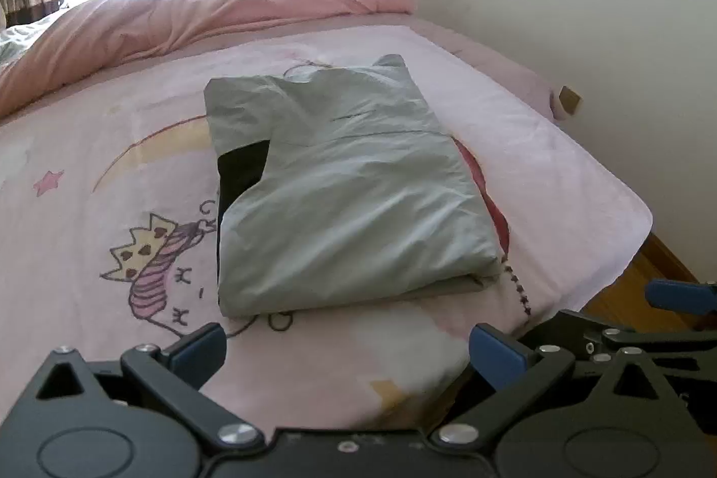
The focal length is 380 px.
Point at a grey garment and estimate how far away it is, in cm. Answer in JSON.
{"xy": [350, 187], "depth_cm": 40.0}
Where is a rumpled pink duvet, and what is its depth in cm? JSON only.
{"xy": [179, 25], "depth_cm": 79.7}
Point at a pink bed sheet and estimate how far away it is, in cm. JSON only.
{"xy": [38, 228], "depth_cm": 37.9}
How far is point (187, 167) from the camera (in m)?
0.476
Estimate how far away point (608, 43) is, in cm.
100.3
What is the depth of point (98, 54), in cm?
70.0
